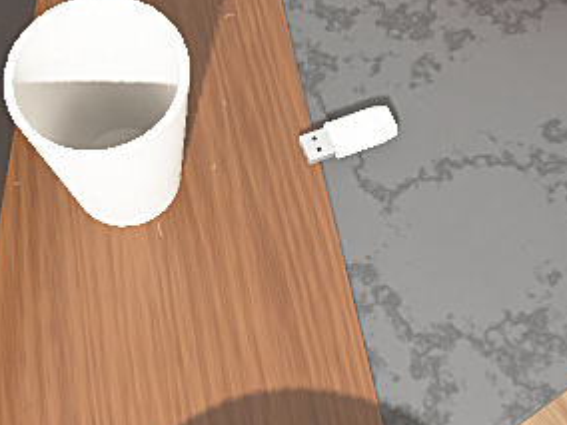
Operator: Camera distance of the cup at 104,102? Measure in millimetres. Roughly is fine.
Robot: About 434 millimeters.
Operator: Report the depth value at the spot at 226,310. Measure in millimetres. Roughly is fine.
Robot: About 429 millimeters.
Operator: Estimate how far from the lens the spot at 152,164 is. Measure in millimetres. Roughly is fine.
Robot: About 382 millimeters.
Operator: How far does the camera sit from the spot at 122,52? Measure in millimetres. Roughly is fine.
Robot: About 405 millimeters.
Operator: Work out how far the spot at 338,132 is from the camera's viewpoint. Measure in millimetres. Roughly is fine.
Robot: About 449 millimeters.
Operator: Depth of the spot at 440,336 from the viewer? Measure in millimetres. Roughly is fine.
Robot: About 430 millimeters.
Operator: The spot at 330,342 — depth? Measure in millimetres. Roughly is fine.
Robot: About 425 millimeters.
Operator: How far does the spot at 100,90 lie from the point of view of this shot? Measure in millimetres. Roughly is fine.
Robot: About 426 millimeters.
